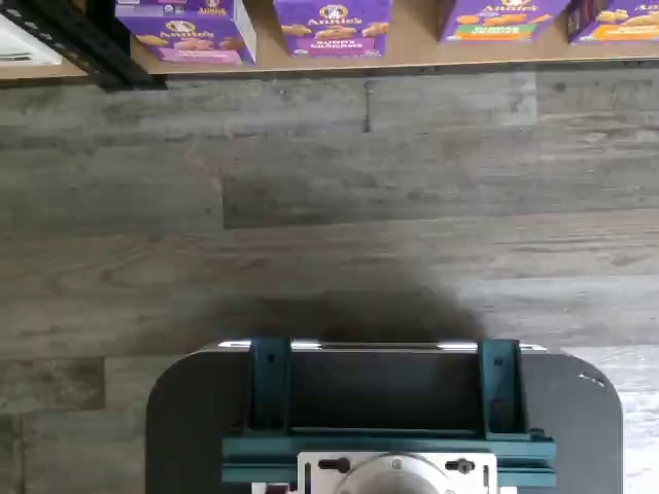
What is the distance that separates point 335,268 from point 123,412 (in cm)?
40.6

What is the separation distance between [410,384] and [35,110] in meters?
0.76

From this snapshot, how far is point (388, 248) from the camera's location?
983 mm

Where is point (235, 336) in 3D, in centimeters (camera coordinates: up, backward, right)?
(-12.4, -98.9, -16.4)

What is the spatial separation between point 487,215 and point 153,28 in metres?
0.55

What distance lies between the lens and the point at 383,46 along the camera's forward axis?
0.88m

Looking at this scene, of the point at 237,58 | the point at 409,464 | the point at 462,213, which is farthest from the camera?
the point at 462,213

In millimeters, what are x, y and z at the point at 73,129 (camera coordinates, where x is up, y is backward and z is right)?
(206, -1001, -424)

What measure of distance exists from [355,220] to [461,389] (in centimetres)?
39.6

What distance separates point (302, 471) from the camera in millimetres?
589

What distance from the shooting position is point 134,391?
3.247ft

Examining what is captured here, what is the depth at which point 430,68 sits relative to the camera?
947 mm

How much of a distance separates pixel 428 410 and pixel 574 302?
42.9 centimetres

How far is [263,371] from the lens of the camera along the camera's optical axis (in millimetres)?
644

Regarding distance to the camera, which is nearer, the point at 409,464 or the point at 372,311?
the point at 409,464

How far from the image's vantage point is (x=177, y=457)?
67.4 centimetres

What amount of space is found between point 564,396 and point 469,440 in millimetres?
138

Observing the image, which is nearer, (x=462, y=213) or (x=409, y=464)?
(x=409, y=464)

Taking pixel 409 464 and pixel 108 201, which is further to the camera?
pixel 108 201

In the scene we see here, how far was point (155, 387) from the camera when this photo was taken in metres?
0.67

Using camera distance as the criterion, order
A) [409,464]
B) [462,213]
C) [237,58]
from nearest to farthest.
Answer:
[409,464] < [237,58] < [462,213]

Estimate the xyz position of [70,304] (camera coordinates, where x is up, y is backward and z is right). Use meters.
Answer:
(-0.073, -0.996, -0.427)

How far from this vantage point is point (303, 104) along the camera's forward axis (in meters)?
0.99
